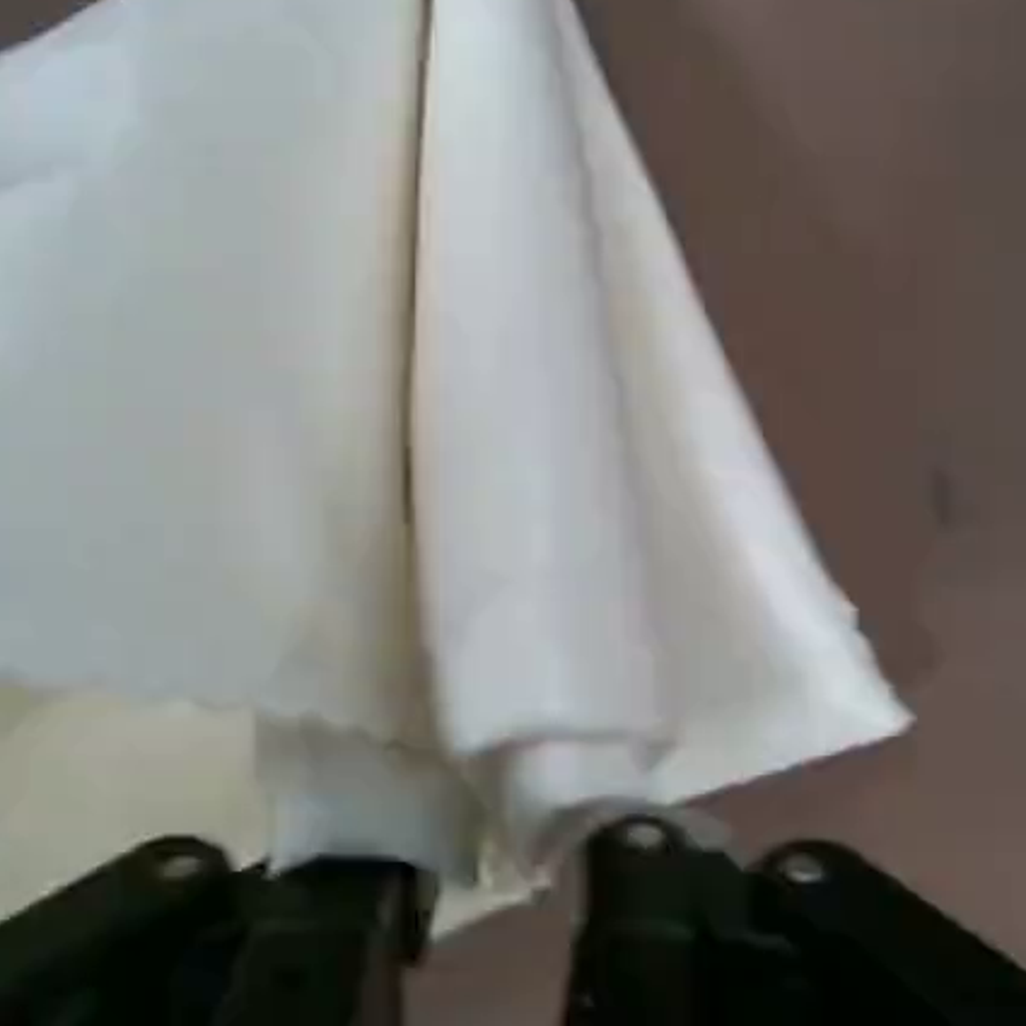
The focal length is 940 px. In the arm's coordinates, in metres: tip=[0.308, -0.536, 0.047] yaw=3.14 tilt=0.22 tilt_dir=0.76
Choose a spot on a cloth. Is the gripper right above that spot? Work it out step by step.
Cloth: pixel (266, 375)
Spot straight below the gripper: (524, 763)
Gap right in the image: about -0.034 m
Gap up in the image: about 0.066 m
Image right, in the arm's axes = (cos(yaw), sin(yaw)) = (cos(3.14), sin(3.14)) = (-1.000, 0.002)
Image up, in the arm's axes = (-sin(yaw), cos(yaw)) = (-0.002, -1.000)
Move = gap right * image right + gap up * image up = -0.034 * (-1.000, 0.002) + 0.066 * (-0.002, -1.000) = (0.034, -0.066) m
Target = tip + move = (0.308, -0.536) + (0.034, -0.066) = (0.342, -0.602) m
Length of the move = sqrt(0.034^2 + (-0.066)^2) = 0.074 m
Lined up (within 0.02 m)? 0.074 >= 0.02, so no
